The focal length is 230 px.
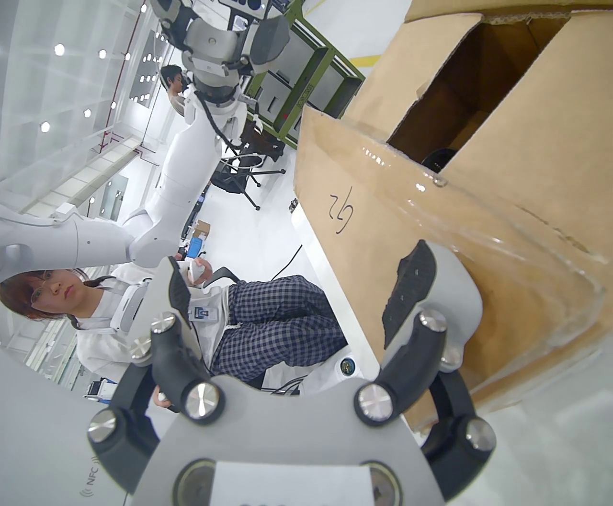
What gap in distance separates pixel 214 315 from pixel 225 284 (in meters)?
0.215

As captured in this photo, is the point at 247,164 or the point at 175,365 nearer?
the point at 175,365

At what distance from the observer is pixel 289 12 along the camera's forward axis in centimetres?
117.4

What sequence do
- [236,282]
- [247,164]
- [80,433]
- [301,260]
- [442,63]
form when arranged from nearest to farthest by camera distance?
1. [442,63]
2. [80,433]
3. [236,282]
4. [301,260]
5. [247,164]

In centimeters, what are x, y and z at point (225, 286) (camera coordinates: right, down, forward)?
(-33.0, 18.9, 102.5)

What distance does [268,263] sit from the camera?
79.37 inches

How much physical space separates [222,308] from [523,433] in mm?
866

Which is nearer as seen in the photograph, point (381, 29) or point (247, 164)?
point (381, 29)

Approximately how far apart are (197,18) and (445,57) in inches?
10.48

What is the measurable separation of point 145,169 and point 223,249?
380.0 centimetres

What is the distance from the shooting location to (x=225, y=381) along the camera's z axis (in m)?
0.062

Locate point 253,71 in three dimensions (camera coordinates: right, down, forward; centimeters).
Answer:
(-5.2, -19.7, 25.2)

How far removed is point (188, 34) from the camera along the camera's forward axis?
24.2 cm

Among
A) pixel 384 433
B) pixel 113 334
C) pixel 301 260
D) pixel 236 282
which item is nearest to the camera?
pixel 384 433

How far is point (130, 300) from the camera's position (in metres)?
0.723

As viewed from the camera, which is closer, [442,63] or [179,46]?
[442,63]

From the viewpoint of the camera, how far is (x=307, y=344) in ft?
2.377

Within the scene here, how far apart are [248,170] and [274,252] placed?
1064 mm

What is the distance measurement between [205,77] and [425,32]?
0.252 metres

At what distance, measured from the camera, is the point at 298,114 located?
152.5 centimetres

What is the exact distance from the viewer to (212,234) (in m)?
4.087

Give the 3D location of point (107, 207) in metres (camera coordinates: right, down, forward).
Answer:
(-4.397, -0.850, 5.106)

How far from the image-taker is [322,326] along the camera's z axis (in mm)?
757
